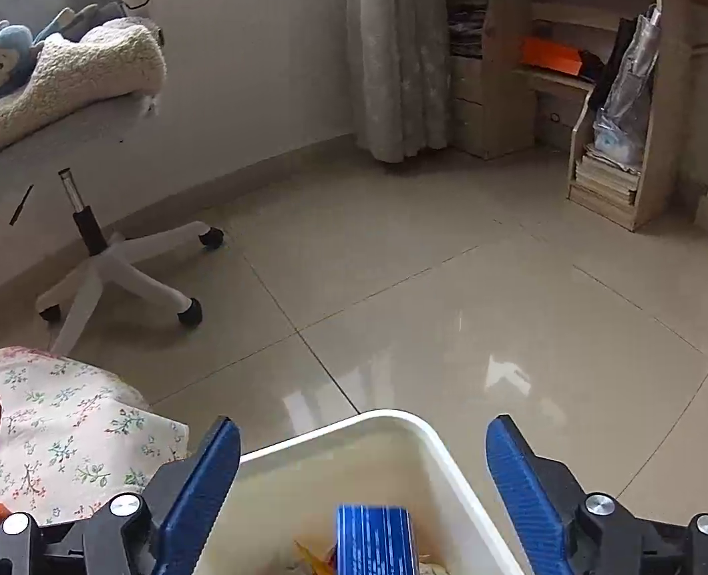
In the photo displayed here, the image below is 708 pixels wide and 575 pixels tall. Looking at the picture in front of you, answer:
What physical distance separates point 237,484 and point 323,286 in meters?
0.630

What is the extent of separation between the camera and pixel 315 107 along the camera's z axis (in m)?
1.360

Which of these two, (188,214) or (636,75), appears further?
(188,214)

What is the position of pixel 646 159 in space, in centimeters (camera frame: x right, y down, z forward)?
(71.7, -33.3, 79.8)

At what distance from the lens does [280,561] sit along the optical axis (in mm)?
371

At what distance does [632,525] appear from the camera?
0.059 m

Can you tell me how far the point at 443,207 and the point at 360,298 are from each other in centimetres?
43.6

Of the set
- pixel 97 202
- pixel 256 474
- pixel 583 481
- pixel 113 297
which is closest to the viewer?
pixel 256 474

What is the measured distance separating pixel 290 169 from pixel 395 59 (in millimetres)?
538

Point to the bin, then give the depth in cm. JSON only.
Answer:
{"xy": [469, 501], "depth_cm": 23.9}

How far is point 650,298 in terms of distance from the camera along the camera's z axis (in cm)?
72.7

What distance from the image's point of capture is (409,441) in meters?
0.303

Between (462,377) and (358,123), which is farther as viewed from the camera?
(358,123)

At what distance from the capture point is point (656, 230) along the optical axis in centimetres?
92.9

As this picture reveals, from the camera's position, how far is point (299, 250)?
102.5cm

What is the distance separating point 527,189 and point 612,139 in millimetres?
330

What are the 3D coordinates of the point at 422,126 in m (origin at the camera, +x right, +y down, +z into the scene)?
(0.222, -0.537, 1.283)

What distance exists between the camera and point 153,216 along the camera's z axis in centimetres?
125.3
